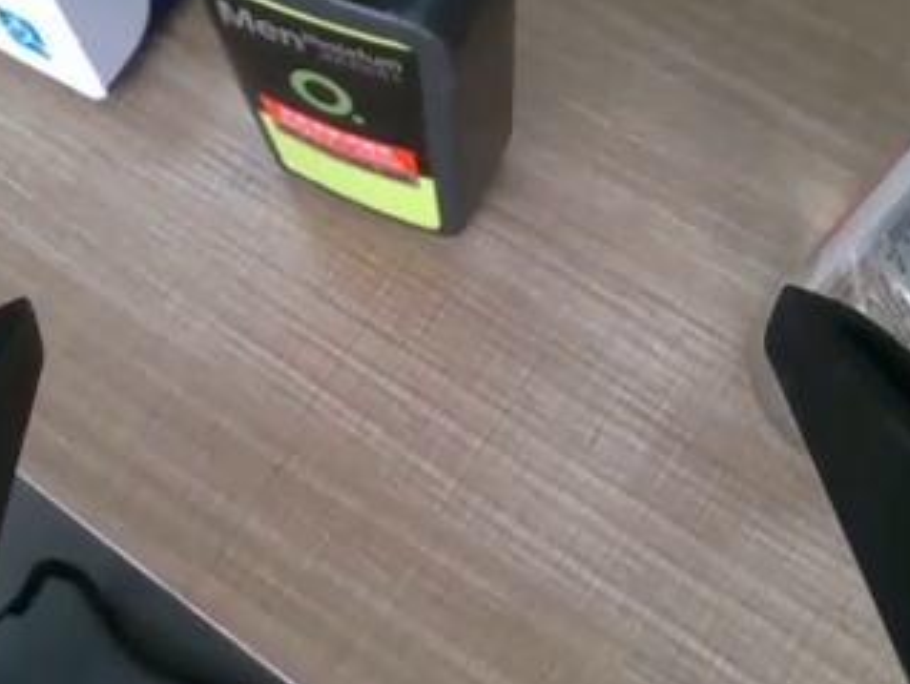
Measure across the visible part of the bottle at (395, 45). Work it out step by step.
Actual size ≈ 6.3 cm
Opposite edges: (221, 40), (512, 49)
Apparent size = √((512 − 221)² + (49 − 40)²) = 291 px
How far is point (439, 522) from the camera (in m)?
0.24
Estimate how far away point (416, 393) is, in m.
0.25
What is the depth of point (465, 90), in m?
0.19
